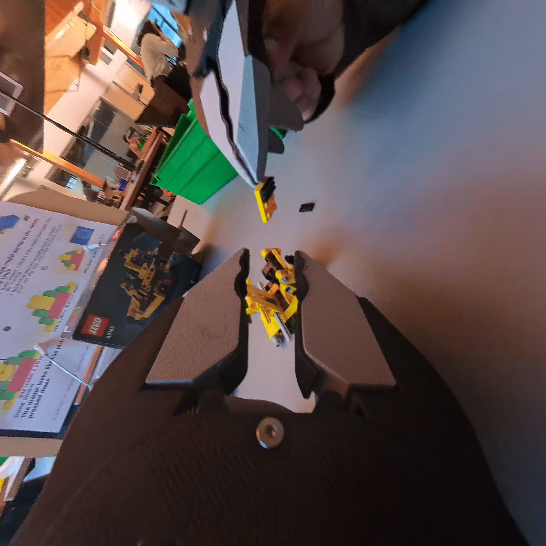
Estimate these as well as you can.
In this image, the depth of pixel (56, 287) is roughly 32.0 cm.
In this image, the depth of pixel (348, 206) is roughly 19.0 cm.
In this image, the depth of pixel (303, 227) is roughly 22.2 cm.
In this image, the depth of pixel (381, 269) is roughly 14.9 cm.
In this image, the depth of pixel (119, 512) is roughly 4.0 cm.
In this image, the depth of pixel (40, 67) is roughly 373.4 cm.
